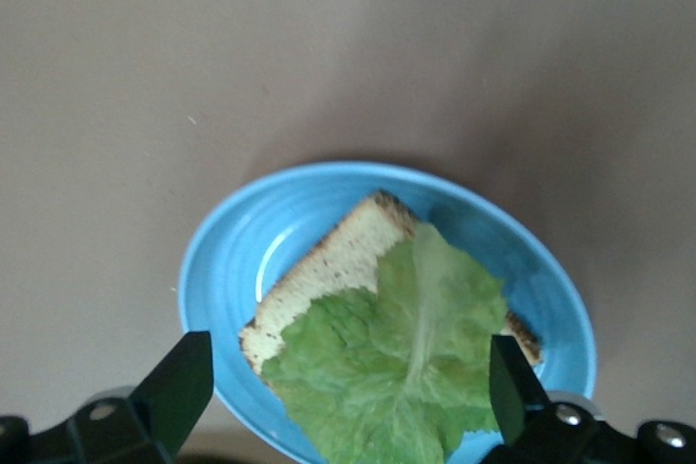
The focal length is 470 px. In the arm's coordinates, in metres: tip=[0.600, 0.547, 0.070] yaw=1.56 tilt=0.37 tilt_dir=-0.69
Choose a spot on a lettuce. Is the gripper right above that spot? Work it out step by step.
Lettuce: pixel (379, 375)
Spot straight below the gripper: (386, 268)
Gap right in the picture ≈ -0.002 m
Gap up in the picture ≈ -0.057 m
Picture right, in the arm's axes = (cos(yaw), sin(yaw)) = (cos(1.56), sin(1.56)) = (0.011, 1.000)
Picture up, in the arm's axes = (-sin(yaw), cos(yaw)) = (-1.000, 0.011)
Move = gap right · picture right + gap up · picture up = -0.002 · (0.011, 1.000) + (-0.057) · (-1.000, 0.011) = (0.057, -0.003) m
New position = tip + move = (0.600, 0.547) + (0.057, -0.003) = (0.657, 0.544) m
Distance to move = √(0.057² + (-0.003)²) = 0.057 m
Lined up (within 0.02 m)? 0.057 ≥ 0.02, so no
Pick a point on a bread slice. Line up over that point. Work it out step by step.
Bread slice: pixel (341, 263)
Spot straight below the gripper: (386, 268)
Gap right in the picture ≈ -0.022 m
Gap up in the picture ≈ -0.003 m
Picture right, in the arm's axes = (cos(yaw), sin(yaw)) = (cos(1.56), sin(1.56)) = (0.011, 1.000)
Picture up, in the arm's axes = (-sin(yaw), cos(yaw)) = (-1.000, 0.011)
Move = gap right · picture right + gap up · picture up = -0.022 · (0.011, 1.000) + (-0.003) · (-1.000, 0.011) = (0.003, -0.022) m
New position = tip + move = (0.600, 0.547) + (0.003, -0.022) = (0.603, 0.525) m
Distance to move = √(0.003² + (-0.022)²) = 0.022 m
Lined up already (within 0.02 m)? 0.022 ≥ 0.02, so no
